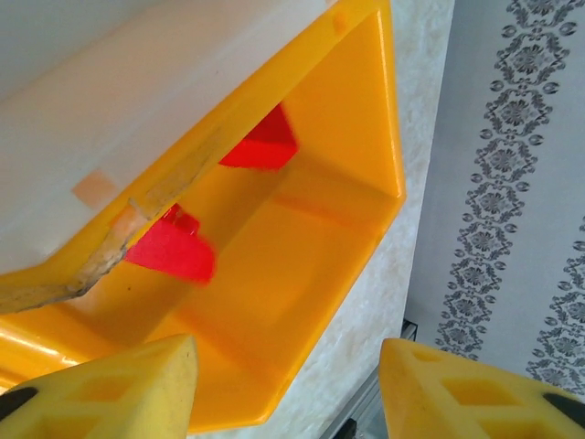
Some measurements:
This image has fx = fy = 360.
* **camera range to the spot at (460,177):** 20 inches
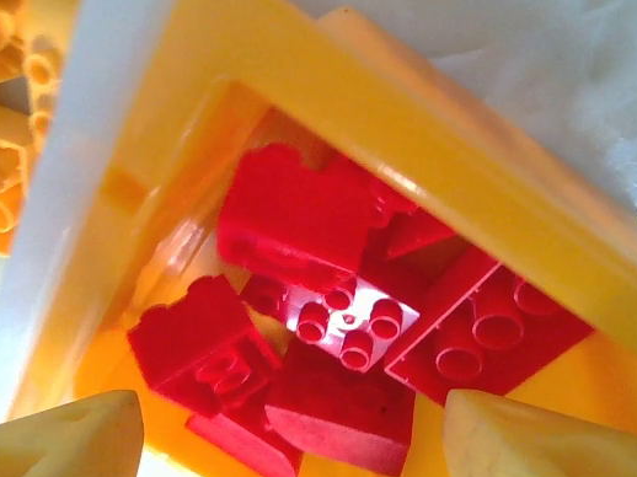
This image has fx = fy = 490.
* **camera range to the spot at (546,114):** 5 inches
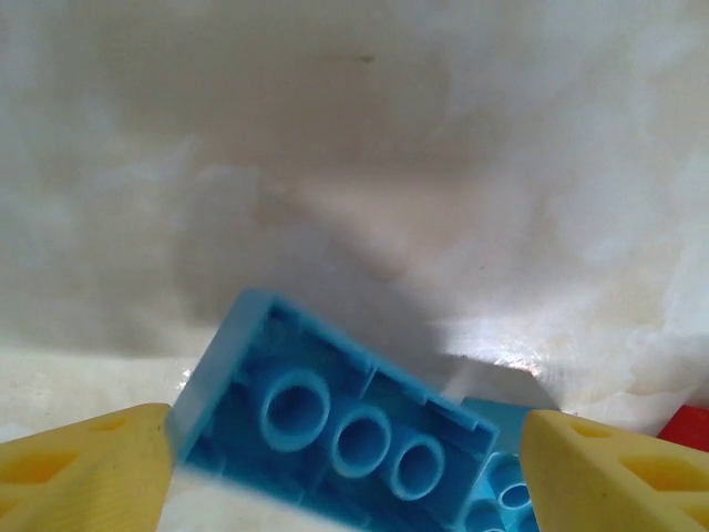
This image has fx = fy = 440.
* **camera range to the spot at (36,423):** 4 inches
